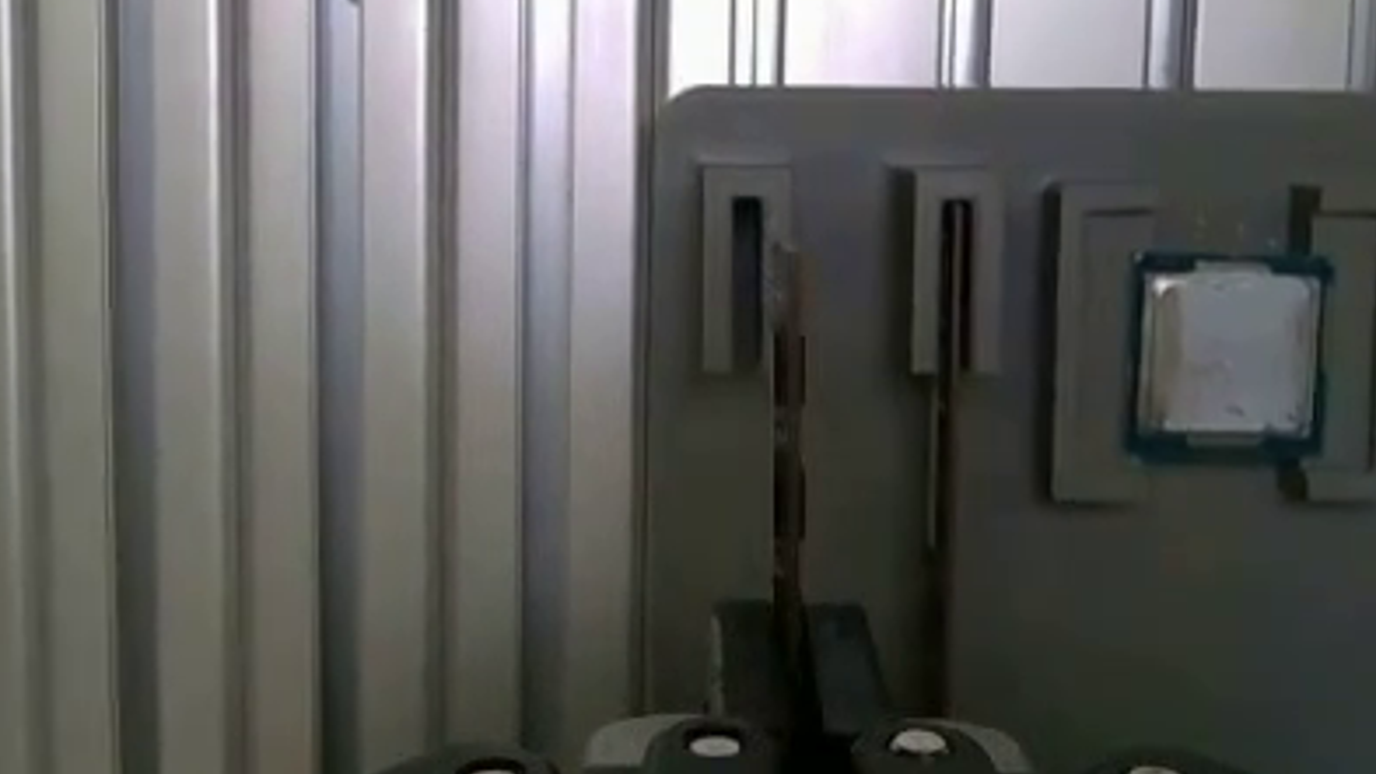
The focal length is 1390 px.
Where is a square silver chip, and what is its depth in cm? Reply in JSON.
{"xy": [1230, 330], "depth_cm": 24.6}
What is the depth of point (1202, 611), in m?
0.262
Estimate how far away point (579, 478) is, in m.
0.268
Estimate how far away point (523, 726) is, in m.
0.272
